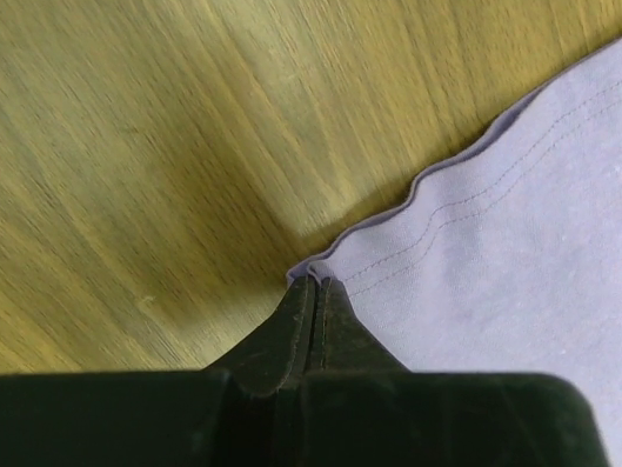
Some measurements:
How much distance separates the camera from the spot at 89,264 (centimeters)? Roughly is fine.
14
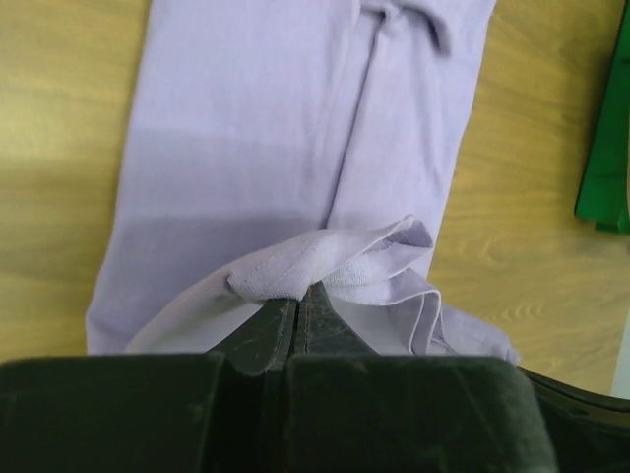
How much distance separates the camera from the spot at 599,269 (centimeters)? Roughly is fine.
50
